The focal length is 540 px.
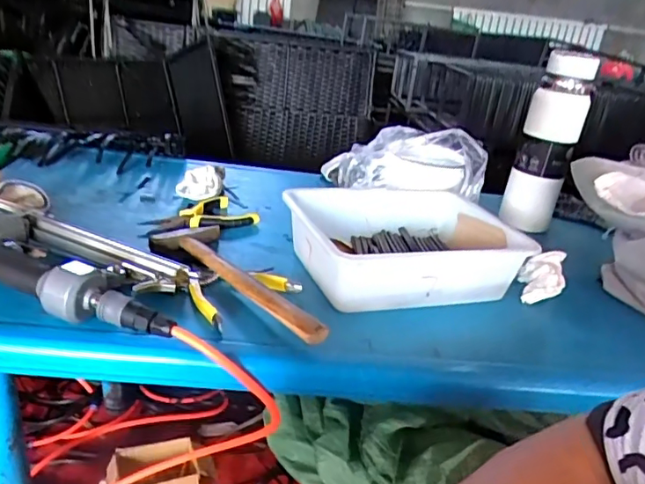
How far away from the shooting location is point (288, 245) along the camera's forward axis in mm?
727

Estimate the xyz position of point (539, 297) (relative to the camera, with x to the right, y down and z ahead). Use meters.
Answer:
(0.269, 0.069, 0.676)

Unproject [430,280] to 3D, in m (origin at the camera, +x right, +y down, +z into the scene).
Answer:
(0.121, 0.043, 0.607)

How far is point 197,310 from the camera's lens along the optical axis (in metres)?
0.56

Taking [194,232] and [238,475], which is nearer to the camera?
[194,232]

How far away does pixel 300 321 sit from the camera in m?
0.51

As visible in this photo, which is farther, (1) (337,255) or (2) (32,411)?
(2) (32,411)

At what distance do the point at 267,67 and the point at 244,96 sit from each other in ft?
1.01

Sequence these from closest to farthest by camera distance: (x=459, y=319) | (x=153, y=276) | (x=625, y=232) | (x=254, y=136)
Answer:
(x=153, y=276)
(x=459, y=319)
(x=625, y=232)
(x=254, y=136)

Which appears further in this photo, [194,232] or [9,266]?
[194,232]

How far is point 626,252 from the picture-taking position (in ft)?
2.29

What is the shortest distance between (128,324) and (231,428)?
665 millimetres

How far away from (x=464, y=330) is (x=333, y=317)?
15.5 centimetres

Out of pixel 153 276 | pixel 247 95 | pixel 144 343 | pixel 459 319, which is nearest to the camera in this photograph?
pixel 144 343

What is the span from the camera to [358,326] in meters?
0.57

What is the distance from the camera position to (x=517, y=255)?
641 mm

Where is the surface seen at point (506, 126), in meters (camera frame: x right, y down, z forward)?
(0.569, -0.358, 1.687)

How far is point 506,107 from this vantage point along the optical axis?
5.687 ft

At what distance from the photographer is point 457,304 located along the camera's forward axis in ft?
2.15

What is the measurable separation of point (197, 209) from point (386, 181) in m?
0.32

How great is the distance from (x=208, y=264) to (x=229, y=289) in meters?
0.06

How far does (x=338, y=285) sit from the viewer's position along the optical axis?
1.850 ft

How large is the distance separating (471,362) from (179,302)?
0.997 ft
